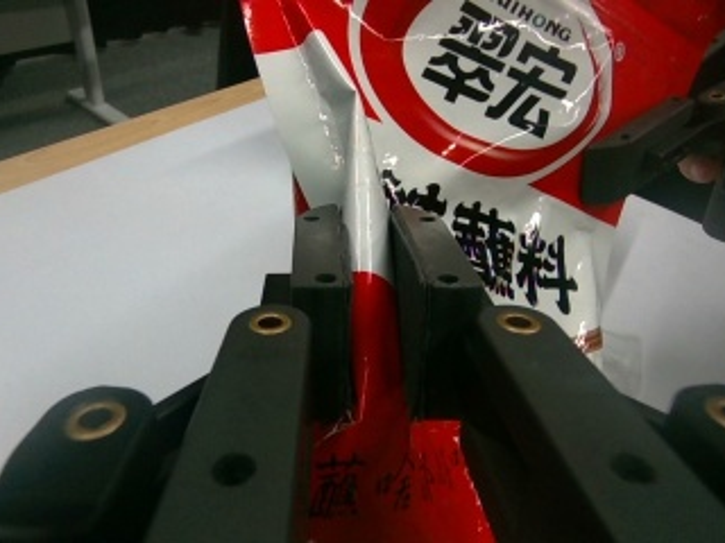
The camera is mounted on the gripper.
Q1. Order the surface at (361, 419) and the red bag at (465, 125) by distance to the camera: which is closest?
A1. The surface at (361, 419)

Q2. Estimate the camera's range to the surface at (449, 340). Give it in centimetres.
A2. 8.4 cm

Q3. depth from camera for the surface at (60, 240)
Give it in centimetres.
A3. 33.1 cm

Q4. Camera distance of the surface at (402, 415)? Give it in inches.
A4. 3.8 in

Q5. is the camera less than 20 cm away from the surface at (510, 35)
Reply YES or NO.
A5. YES

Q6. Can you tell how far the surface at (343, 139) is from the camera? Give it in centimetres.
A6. 12.2 cm

